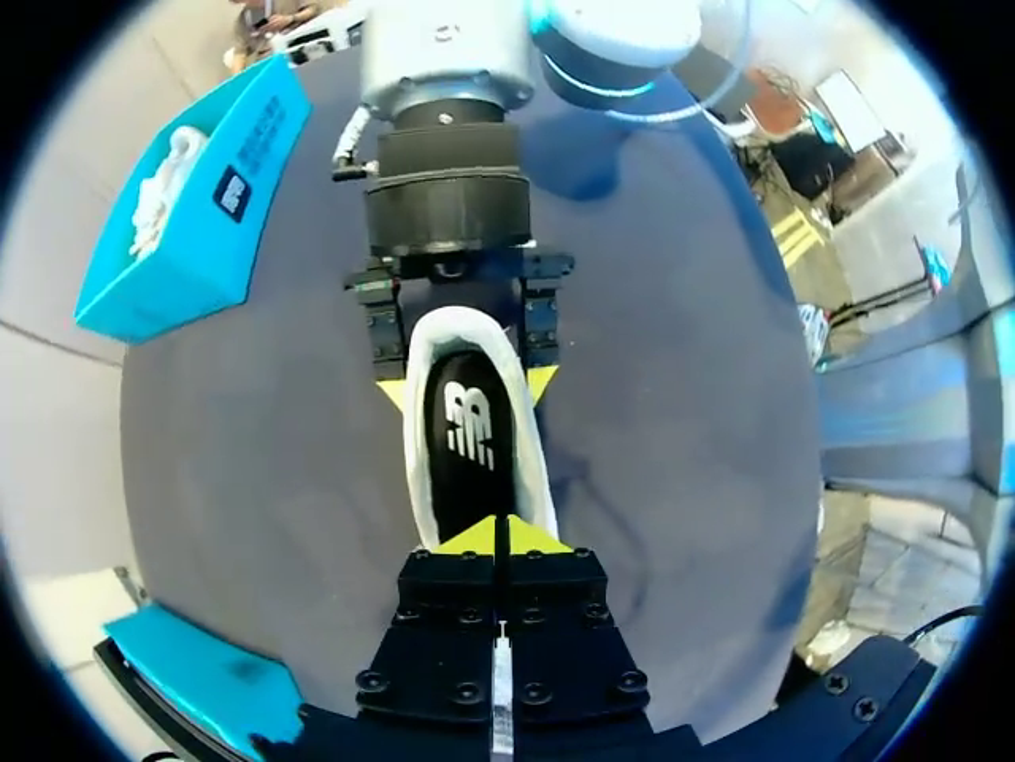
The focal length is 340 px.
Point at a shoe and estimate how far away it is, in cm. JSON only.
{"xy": [473, 448], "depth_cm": 21.4}
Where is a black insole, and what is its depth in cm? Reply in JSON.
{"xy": [467, 405], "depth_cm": 21.8}
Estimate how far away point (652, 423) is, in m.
0.265
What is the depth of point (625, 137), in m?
0.318
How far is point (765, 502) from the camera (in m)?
0.254
